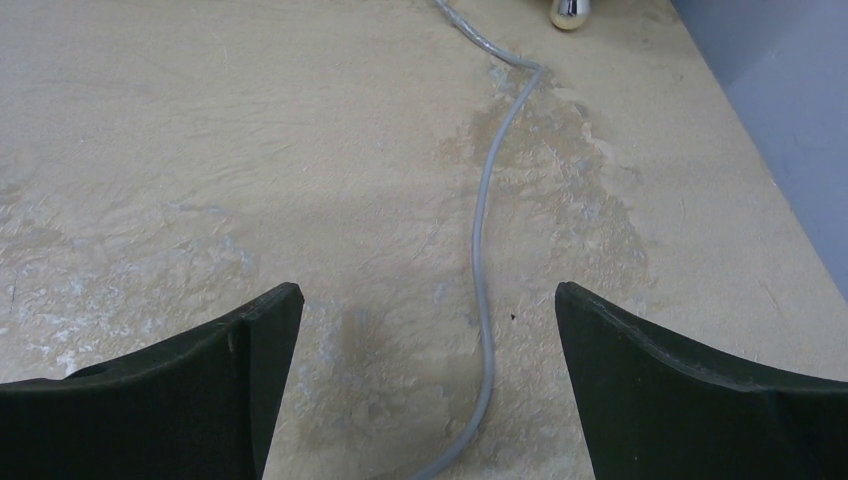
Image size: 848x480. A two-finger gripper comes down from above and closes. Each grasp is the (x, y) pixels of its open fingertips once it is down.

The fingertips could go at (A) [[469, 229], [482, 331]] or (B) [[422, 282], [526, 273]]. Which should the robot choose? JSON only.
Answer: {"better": "B", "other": "slips"}

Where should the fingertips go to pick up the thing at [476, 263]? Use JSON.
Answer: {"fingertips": [[435, 279], [513, 277]]}

